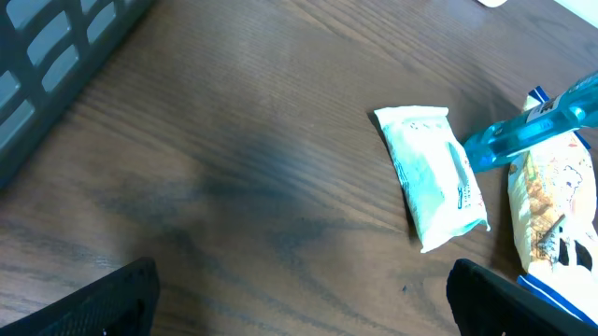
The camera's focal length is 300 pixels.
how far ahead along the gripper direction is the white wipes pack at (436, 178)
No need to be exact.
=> 14 cm or so.
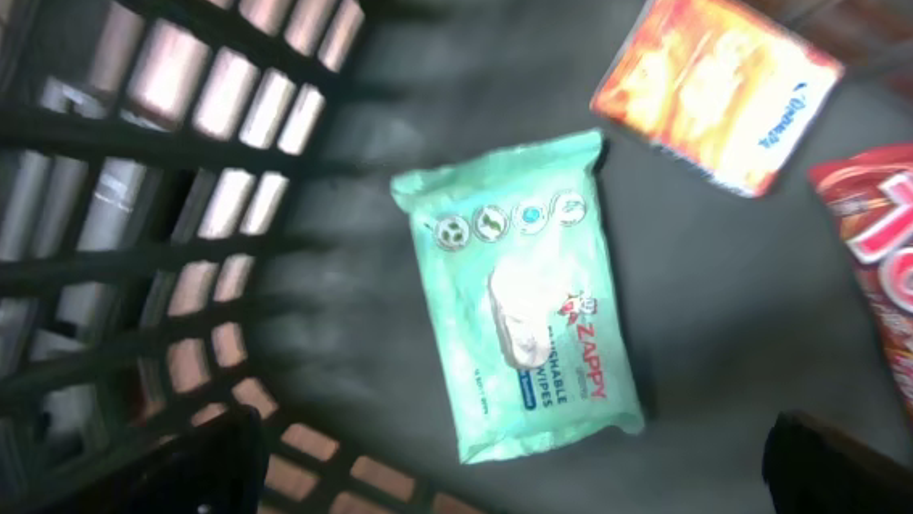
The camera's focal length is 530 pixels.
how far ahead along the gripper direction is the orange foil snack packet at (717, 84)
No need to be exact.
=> 13 cm or so.
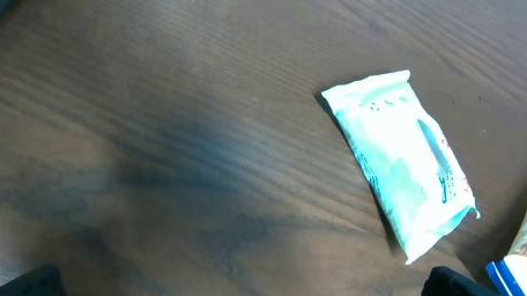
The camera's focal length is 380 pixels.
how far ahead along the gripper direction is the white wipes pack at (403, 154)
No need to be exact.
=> 15 cm or so.
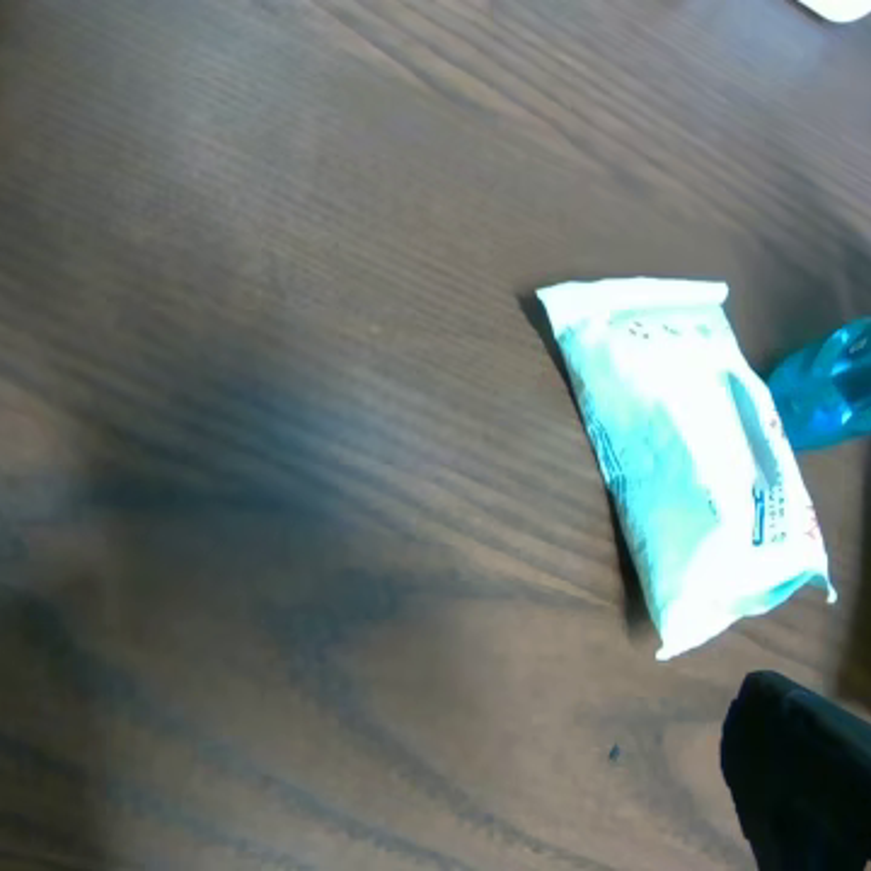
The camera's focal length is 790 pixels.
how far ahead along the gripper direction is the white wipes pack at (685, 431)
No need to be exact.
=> 14 cm or so.
